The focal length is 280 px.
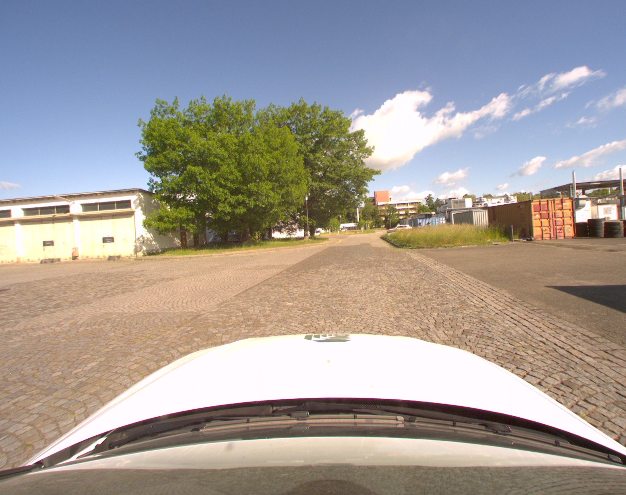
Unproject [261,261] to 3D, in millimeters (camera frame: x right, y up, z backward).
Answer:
(-2794, -716, -15440)

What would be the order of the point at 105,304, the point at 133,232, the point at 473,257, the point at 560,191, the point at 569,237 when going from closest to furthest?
the point at 105,304
the point at 473,257
the point at 569,237
the point at 133,232
the point at 560,191

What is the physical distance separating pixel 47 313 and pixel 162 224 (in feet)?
53.5

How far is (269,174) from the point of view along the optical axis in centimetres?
2518

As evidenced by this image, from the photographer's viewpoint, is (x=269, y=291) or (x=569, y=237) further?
(x=569, y=237)

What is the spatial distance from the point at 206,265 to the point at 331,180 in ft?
91.2

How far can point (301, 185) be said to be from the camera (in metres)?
28.3

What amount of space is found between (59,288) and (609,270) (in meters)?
16.9

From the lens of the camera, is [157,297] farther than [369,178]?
No

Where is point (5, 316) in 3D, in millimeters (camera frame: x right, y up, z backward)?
(-6820, -1483, -6585)

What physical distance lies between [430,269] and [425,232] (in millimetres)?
12082

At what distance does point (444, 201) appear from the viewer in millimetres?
54903

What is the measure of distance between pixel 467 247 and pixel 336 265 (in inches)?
363

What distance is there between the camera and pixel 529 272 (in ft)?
24.9

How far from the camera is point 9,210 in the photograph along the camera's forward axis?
2601cm

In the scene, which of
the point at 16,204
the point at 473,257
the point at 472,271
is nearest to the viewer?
the point at 472,271

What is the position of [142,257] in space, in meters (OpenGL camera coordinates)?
(-14.01, -0.73, -23.67)

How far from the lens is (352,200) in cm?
3579

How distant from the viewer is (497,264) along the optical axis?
30.3 ft

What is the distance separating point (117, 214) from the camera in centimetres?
2414

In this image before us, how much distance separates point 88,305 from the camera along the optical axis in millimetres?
6971

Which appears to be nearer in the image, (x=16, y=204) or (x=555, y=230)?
(x=555, y=230)

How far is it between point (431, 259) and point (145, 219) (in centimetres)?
2313
